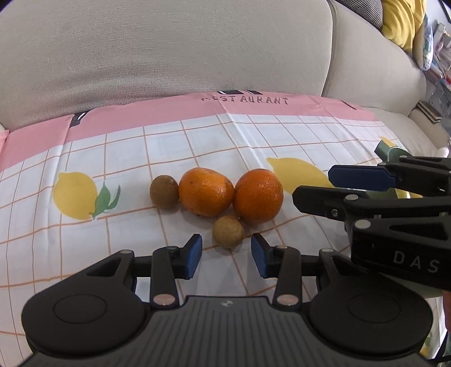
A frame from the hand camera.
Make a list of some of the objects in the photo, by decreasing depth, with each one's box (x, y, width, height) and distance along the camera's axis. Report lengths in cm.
- small brown round fruit: [150, 175, 29, 34], 17.3 cm
- small brown round fruit: [212, 215, 32, 33], 16.0 cm

